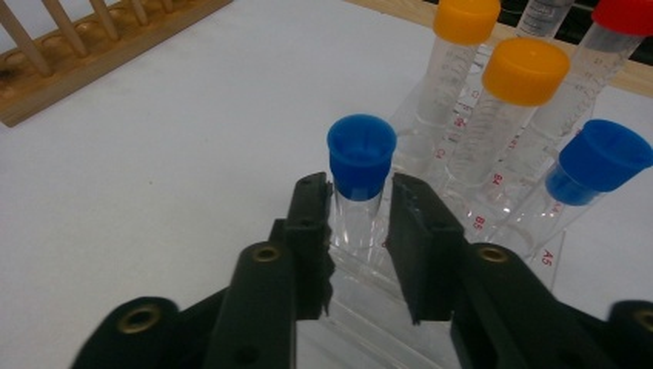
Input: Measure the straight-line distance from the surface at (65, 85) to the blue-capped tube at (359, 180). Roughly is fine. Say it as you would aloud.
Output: Twenty-nine centimetres
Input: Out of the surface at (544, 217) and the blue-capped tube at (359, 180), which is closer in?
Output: The blue-capped tube at (359, 180)
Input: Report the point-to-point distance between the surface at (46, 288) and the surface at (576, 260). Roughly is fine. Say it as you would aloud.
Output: Twenty-nine centimetres
